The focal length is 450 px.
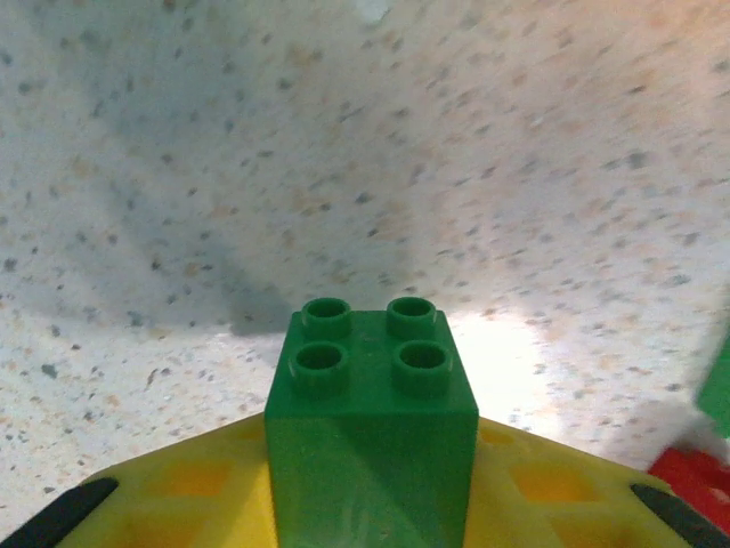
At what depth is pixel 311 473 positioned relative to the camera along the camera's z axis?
71 mm

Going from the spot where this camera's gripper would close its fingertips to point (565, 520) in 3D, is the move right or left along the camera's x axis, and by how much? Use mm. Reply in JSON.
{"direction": "right", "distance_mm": 24}

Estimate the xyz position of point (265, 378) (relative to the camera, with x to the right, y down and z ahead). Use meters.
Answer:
(-0.027, 0.028, 0.119)

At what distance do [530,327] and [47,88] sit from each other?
0.416 feet

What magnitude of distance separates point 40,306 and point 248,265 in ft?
0.17

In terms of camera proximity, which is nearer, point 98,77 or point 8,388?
point 98,77

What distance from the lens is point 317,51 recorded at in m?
0.09

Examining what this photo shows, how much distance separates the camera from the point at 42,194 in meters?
0.10

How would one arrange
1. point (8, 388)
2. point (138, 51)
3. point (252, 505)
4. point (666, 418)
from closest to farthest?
point (252, 505) → point (138, 51) → point (8, 388) → point (666, 418)

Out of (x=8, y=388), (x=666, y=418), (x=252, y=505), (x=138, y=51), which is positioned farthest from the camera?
(x=666, y=418)

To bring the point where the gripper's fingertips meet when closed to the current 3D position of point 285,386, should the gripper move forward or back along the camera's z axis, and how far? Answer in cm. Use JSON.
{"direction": "back", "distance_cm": 2.0}

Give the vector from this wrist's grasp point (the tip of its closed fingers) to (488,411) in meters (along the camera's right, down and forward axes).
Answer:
(0.035, 0.007, 0.038)

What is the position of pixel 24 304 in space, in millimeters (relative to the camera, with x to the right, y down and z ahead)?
(-82, 7, 105)

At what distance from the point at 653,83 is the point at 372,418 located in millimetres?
99

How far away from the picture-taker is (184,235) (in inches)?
4.08

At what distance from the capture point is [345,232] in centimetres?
10.7

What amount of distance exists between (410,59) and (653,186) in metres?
0.07

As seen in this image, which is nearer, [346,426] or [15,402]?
[346,426]

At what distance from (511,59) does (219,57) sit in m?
0.06

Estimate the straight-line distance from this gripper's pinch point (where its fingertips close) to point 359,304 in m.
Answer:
0.03

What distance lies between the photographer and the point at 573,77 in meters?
0.10

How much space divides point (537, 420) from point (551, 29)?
4.17 inches

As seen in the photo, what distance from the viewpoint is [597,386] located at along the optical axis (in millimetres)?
132

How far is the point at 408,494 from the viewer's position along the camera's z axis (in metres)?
0.07

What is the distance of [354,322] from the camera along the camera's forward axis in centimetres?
9.1

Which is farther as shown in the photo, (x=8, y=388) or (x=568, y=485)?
(x=8, y=388)

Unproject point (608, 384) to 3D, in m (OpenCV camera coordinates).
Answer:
(0.073, 0.033, 0.132)
